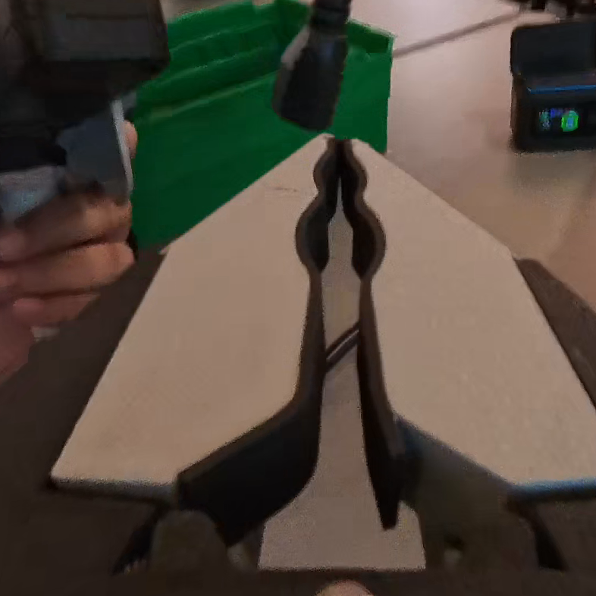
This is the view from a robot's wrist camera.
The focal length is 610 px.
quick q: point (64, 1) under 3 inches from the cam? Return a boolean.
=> False
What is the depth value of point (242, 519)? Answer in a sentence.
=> It's roughly 3.0 inches from the lens.
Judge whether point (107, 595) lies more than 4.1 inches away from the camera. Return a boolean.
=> False
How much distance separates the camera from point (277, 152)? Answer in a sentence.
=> It's about 17.9 inches away.
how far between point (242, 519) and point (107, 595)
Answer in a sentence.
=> My estimate is 0.9 inches.
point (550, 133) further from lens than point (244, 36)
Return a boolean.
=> False
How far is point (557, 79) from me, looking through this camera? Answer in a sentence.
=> That's 17.8 inches.
